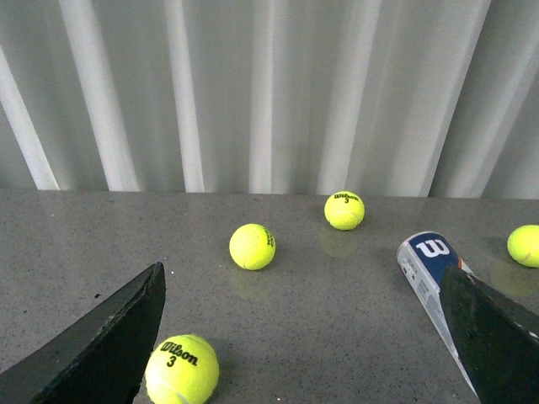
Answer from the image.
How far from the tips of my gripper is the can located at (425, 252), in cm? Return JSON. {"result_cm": 37.5}
